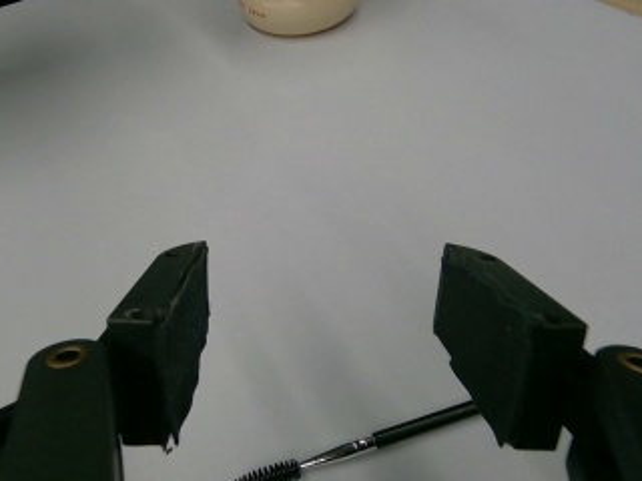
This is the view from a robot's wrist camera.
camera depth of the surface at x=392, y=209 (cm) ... 24
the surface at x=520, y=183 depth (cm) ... 24
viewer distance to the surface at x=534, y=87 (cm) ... 29
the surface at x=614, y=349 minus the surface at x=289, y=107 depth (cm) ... -22
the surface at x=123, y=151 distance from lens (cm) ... 28
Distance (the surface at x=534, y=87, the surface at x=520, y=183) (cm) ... 9
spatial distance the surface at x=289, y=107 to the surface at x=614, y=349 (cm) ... 26
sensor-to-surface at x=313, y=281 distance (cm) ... 21
